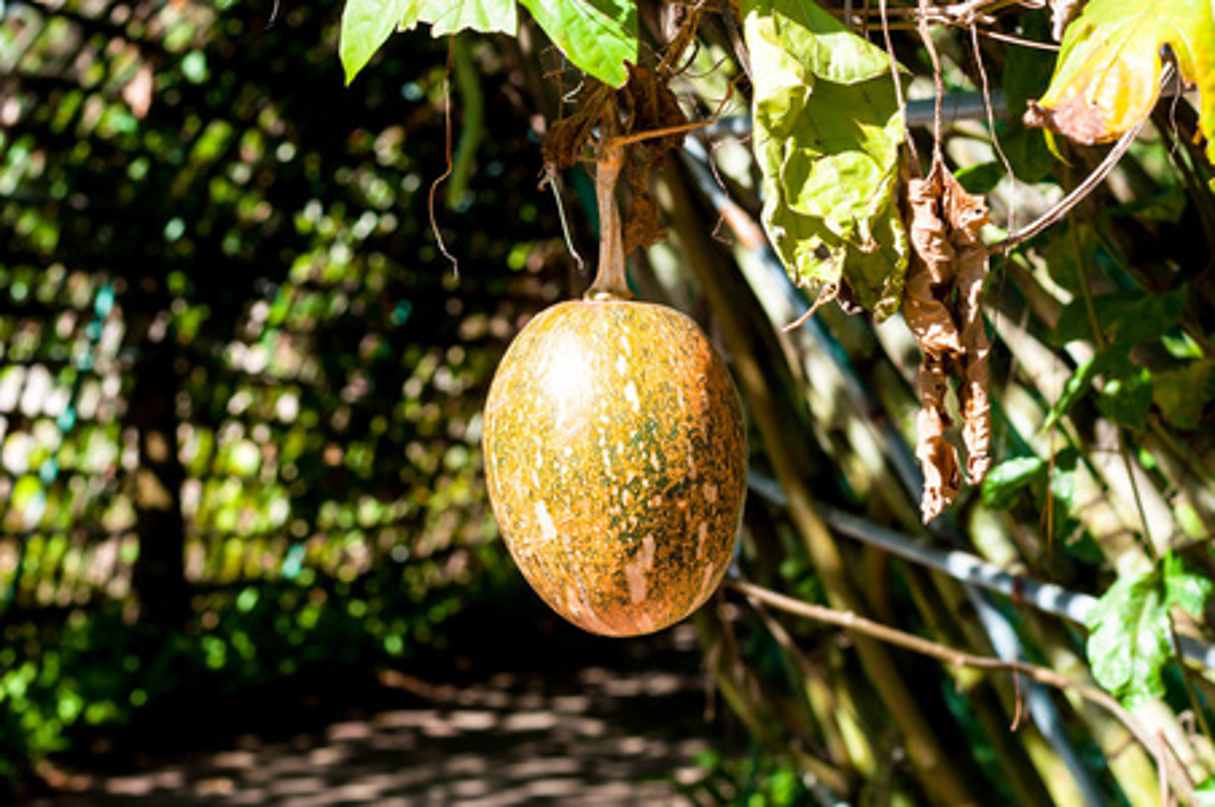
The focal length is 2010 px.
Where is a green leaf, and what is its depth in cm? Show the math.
Position in the image: (1130, 638)
Edges: (1127, 706), (1135, 577)
Size in the image = √((1135 − 1127)² + (706 − 577)²) = 129 px
Real size ≈ 8.8 cm
Depth = focal length × real size / size in the image = 2010 × 8.8 / 129 = 137.1 cm
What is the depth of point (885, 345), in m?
1.633
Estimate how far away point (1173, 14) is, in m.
0.890
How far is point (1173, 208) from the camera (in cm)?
136.6
